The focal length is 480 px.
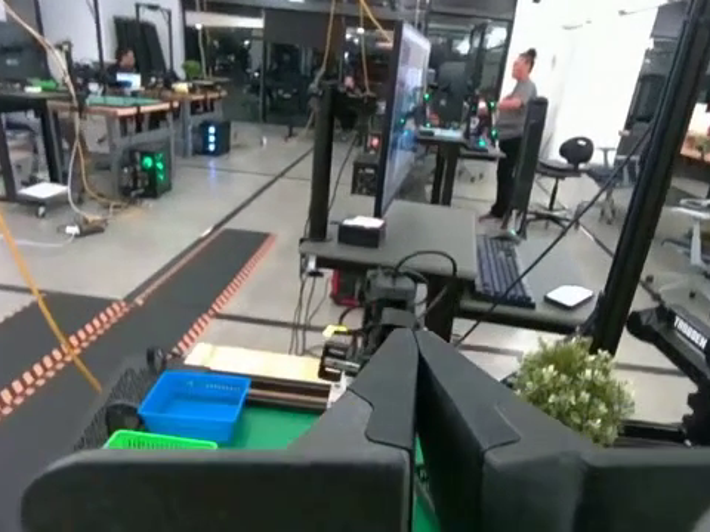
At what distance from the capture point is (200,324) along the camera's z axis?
2.733 meters

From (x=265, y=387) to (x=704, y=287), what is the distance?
417.5 centimetres

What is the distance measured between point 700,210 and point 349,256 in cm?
374.6

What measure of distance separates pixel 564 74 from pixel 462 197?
1.656 meters

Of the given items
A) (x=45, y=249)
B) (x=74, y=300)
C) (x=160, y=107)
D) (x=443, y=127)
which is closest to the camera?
(x=74, y=300)

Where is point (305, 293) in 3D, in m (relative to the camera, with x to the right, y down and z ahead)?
(-0.322, 0.181, 3.180)

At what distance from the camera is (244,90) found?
236.01 inches

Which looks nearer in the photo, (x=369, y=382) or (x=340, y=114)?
(x=369, y=382)

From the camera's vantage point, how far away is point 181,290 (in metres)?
3.095

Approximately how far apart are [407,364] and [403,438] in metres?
0.024

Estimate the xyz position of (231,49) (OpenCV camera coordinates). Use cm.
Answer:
(-148.0, -260.9, 582.6)

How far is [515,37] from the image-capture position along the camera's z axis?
4858mm

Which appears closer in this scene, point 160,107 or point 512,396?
point 512,396

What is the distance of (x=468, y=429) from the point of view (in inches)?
2.60

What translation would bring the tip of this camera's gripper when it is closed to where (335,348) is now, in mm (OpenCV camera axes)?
(-42, 97, 579)

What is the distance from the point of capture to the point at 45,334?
251.5cm

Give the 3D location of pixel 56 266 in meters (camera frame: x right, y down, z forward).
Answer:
(-1.997, 0.006, 3.273)

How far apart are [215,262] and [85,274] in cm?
82.8

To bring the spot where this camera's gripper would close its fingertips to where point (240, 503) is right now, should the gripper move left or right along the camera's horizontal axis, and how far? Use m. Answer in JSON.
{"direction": "left", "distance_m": 0.023}

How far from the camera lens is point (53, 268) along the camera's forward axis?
3.245 m

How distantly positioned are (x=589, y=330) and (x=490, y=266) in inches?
22.77

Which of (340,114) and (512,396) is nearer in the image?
(512,396)

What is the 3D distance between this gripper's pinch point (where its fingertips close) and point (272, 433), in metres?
0.760

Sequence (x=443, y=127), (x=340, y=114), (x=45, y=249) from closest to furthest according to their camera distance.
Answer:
(x=340, y=114), (x=45, y=249), (x=443, y=127)

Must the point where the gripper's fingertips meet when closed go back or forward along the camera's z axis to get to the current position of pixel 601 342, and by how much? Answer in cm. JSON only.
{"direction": "forward", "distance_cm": 65.3}

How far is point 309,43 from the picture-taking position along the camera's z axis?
5558 millimetres

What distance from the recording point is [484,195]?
5.096 meters
